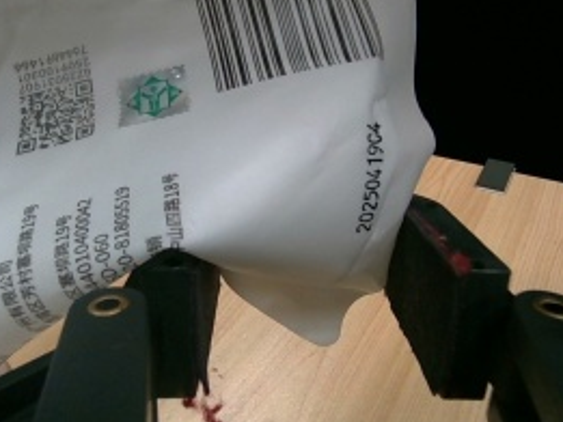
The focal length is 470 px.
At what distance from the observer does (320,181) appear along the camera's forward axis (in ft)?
0.252

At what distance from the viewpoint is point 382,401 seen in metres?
0.214

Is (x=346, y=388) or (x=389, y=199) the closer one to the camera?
(x=389, y=199)

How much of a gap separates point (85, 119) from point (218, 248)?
3.3cm

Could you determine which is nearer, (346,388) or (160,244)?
(160,244)

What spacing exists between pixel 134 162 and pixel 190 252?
0.018 metres

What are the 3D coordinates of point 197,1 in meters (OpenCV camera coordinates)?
(-0.015, -0.037, 0.081)

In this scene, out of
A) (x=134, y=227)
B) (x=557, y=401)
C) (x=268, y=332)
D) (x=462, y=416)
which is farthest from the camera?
(x=268, y=332)

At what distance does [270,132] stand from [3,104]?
0.048 metres

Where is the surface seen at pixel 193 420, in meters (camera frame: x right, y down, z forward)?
(-0.040, 0.094, 0.208)

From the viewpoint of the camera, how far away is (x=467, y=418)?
0.207m

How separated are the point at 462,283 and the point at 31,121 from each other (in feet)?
0.250

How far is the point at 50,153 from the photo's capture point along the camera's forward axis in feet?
0.259

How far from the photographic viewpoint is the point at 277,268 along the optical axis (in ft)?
0.265

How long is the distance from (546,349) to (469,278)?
0.045ft

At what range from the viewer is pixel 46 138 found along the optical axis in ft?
0.261

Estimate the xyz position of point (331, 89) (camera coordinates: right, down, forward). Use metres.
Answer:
(0.008, -0.020, 0.078)

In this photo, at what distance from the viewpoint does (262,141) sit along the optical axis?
0.249ft

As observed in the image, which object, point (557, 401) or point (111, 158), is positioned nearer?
point (557, 401)

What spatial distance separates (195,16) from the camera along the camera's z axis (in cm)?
8.1

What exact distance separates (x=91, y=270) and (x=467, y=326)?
5.9cm

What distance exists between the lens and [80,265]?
73mm

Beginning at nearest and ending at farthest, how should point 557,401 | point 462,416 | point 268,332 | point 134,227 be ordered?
point 557,401, point 134,227, point 462,416, point 268,332
